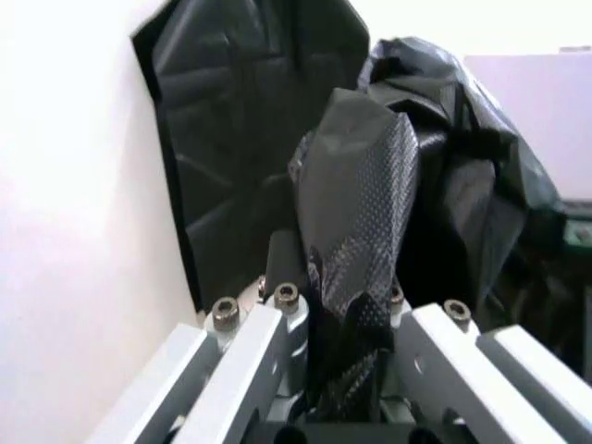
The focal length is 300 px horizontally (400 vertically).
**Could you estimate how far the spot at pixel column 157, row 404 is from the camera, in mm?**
62 mm

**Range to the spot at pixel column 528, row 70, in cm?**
55.9 cm

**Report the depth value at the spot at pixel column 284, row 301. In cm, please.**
9.1 cm

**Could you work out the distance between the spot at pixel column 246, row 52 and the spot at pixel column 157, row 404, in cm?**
34.4 cm

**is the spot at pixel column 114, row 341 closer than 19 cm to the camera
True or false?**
false

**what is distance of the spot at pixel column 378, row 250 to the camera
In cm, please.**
9.2 cm

